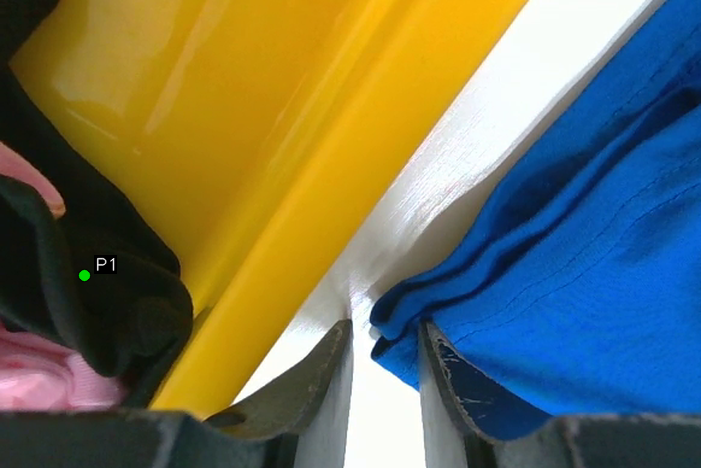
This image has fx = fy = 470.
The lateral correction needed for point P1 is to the left.
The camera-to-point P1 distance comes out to 0.091 metres.
